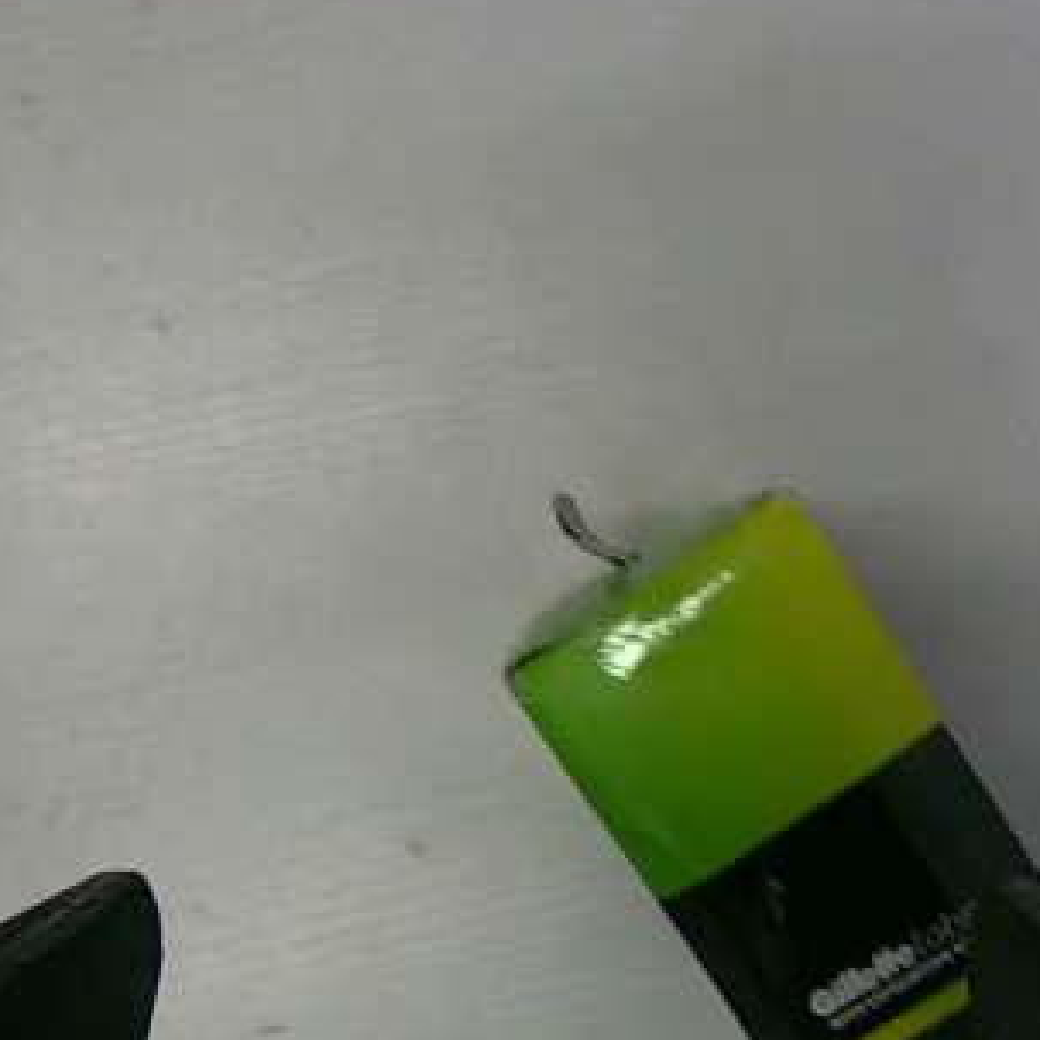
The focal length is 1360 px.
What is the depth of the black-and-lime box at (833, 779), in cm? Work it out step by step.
True size ≈ 5.1 cm
Endpoints: (658, 896), (935, 712)
Size in pixels = √((935 − 658)² + (896 − 712)²) = 333 px
Distance from the camera = focal length × true size / size in pixels = 1360 × 5.1 / 333 = 20.8 cm
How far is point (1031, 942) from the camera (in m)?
0.128
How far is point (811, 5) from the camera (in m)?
0.287
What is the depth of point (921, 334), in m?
0.295
